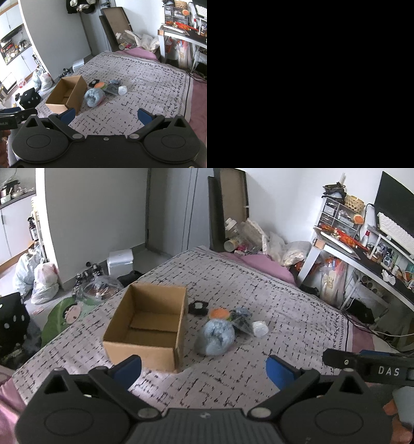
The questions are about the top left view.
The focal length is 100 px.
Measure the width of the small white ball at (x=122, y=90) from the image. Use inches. Around 2in.
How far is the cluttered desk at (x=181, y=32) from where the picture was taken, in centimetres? Around 38cm.
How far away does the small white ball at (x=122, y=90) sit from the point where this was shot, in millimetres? Around 443mm.
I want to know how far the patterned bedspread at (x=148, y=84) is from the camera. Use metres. Around 0.46m.
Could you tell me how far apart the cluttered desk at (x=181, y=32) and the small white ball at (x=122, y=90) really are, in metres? Around 0.51m.
